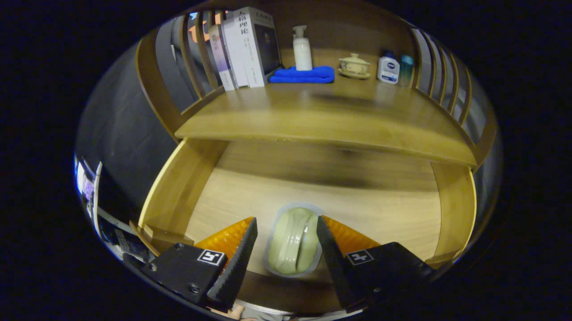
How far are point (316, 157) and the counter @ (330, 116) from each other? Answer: 14.0 centimeters
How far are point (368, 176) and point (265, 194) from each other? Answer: 19.3 centimeters
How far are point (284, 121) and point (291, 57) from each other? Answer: 34.2 centimeters
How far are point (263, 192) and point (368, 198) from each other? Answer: 18.3 centimeters
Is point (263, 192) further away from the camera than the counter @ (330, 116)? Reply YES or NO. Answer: YES
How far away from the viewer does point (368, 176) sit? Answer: 24.2 centimeters
